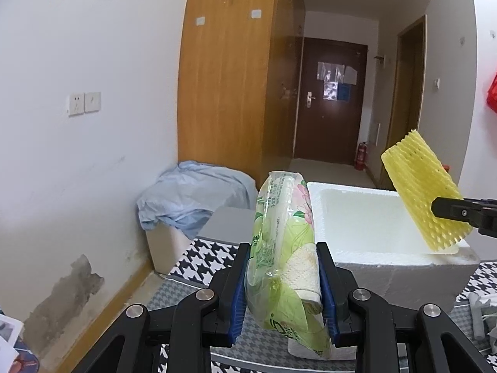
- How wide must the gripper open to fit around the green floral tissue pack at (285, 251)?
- 31 millimeters
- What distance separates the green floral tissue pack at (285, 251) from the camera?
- 96 millimeters
